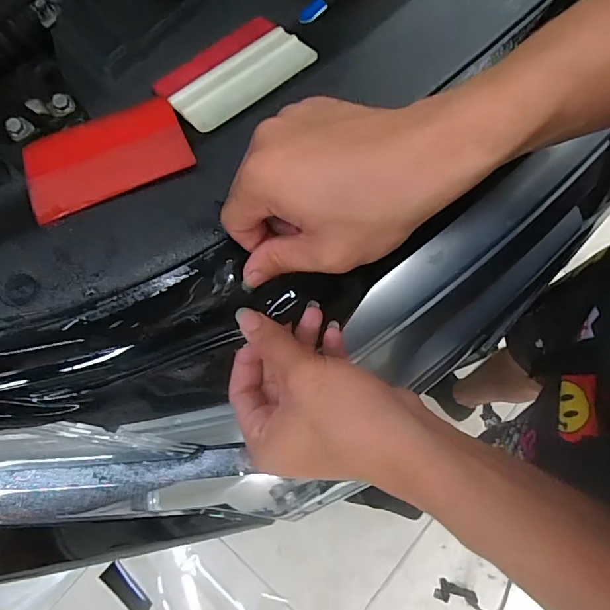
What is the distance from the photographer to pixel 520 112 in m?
0.21

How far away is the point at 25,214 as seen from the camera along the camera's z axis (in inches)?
11.25

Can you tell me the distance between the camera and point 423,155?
8.45 inches

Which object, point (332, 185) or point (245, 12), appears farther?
point (245, 12)

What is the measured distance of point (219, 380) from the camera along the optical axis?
31.1cm

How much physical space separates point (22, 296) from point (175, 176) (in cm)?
11.5

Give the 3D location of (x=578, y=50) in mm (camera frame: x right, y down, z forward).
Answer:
(129, -120, 216)

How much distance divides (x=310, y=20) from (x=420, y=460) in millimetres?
332

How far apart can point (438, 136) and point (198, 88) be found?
0.611 feet

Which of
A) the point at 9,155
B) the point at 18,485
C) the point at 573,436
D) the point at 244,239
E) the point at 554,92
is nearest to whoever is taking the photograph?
the point at 554,92

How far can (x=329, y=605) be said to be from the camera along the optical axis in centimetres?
117.6

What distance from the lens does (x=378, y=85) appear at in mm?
319

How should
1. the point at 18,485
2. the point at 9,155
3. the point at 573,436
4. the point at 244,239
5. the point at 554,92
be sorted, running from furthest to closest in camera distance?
1. the point at 573,436
2. the point at 18,485
3. the point at 9,155
4. the point at 244,239
5. the point at 554,92

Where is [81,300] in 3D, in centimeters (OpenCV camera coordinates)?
(-13.4, -0.3, 27.5)

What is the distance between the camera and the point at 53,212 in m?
0.28

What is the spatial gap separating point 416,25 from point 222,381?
288 mm

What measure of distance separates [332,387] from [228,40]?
0.882ft

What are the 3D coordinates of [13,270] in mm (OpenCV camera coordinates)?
(-172, -21, 272)

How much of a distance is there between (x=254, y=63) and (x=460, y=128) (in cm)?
17.6

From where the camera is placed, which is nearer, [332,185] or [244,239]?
[332,185]

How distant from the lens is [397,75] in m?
0.32

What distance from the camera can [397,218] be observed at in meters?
0.22
